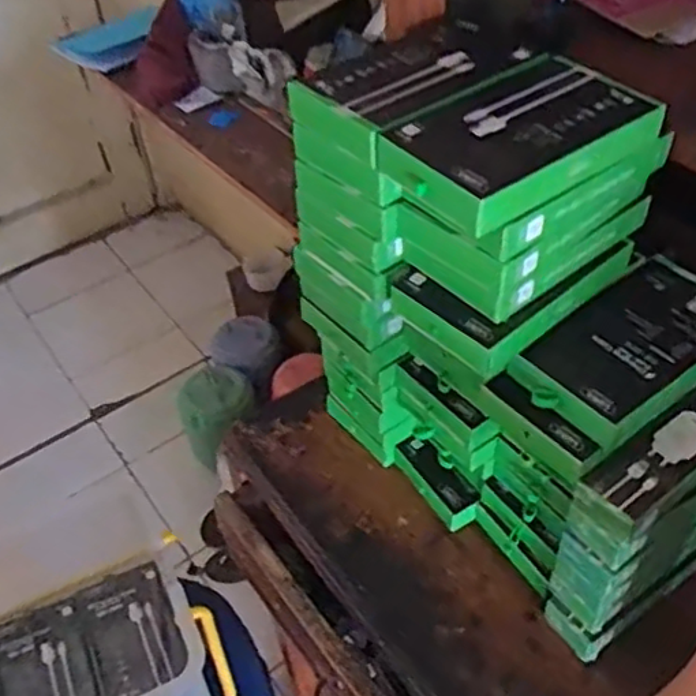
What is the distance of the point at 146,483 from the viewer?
63.55 inches

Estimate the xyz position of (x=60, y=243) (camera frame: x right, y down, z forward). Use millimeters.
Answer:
(-756, -274, 2046)

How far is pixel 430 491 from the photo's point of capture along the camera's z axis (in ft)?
2.143

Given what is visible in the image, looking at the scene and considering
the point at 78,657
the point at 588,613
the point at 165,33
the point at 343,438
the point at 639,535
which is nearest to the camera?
the point at 639,535

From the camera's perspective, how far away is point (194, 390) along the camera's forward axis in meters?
1.602

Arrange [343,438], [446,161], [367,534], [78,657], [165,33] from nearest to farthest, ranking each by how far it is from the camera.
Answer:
[446,161] → [367,534] → [343,438] → [78,657] → [165,33]

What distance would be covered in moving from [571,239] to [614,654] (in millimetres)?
311

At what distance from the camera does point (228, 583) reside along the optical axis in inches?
57.09

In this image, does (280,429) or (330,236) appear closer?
(330,236)

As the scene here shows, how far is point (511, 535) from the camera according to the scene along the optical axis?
1.936 feet

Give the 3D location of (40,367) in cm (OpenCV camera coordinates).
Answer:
(-70.6, 4.7, 177.2)

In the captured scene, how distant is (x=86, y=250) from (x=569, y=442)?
5.610 feet

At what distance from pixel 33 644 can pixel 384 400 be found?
17.61 inches

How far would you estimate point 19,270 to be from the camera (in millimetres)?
1955

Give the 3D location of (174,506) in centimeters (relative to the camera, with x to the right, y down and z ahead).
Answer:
(-36.6, 33.6, 160.0)

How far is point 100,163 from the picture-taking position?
217.6cm

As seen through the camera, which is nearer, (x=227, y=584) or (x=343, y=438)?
(x=343, y=438)

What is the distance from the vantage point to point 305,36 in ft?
3.407

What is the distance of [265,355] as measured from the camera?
1627 mm

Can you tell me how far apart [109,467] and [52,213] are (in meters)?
0.735

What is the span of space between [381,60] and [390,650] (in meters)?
0.434

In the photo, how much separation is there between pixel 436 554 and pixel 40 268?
159.9 cm

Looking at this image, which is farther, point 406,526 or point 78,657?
point 78,657
